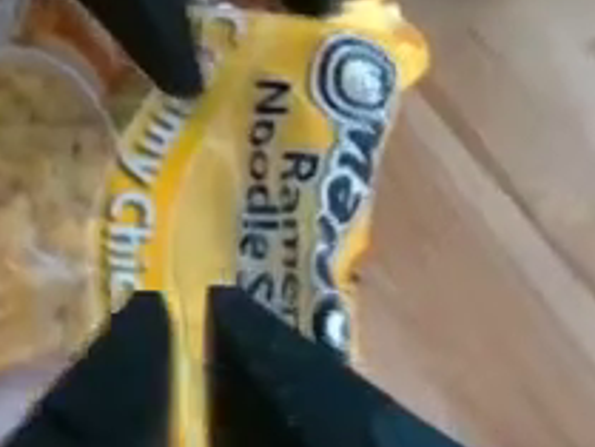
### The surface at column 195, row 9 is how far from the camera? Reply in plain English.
Estimated at 19.4 cm.

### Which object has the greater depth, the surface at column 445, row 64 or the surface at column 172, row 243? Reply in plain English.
My answer is the surface at column 445, row 64.

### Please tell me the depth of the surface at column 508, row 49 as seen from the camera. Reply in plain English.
It's about 26.2 cm away.

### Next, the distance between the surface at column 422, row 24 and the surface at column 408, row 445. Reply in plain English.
roughly 20.4 cm

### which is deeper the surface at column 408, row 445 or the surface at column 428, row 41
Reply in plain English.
It would be the surface at column 428, row 41.

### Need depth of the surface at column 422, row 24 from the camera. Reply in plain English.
26.2 cm.

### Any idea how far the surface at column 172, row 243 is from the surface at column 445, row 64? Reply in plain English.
That's roughly 11.0 cm.

